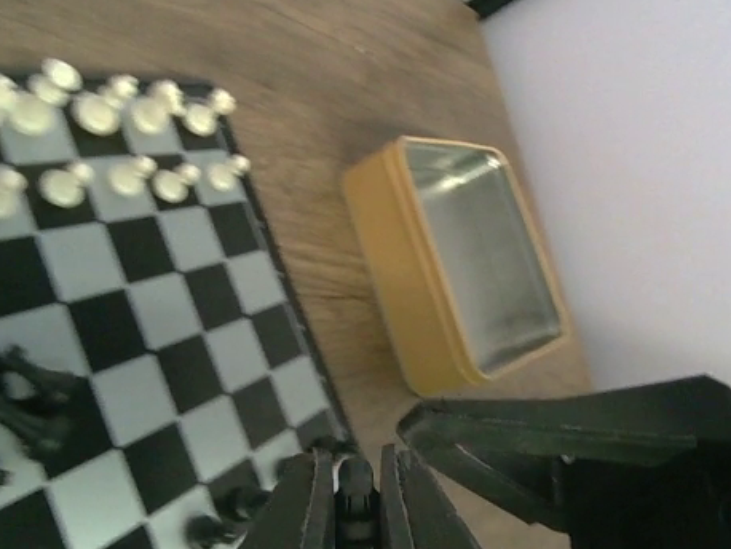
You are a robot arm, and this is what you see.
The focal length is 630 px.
[request] Estimate the camera's range to the spot at pixel column 612, row 446. Report lengths in centimeters. No need to be exact. Format: JSON
[reply] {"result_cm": 15}
[request] Quick one: depth of the spot at pixel column 663, row 224 (centimeters)? No need to be exact. Format: JSON
[reply] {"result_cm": 73}
[request] Give the 3D distance separating the spot at pixel column 410, row 284 and the spot at pixel column 388, row 45. Report lengths in centimeters. No need to be exact. Format: JSON
[reply] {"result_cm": 29}
[request] Could you estimate how far the spot at pixel column 671, row 158 is from the camera (centimeters)? No need to be exact. Format: JSON
[reply] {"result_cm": 73}
[request] Which is nearer in depth, the spot at pixel column 238, row 297 or the spot at pixel column 388, row 45? Format: JSON
[reply] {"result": "spot at pixel column 238, row 297"}
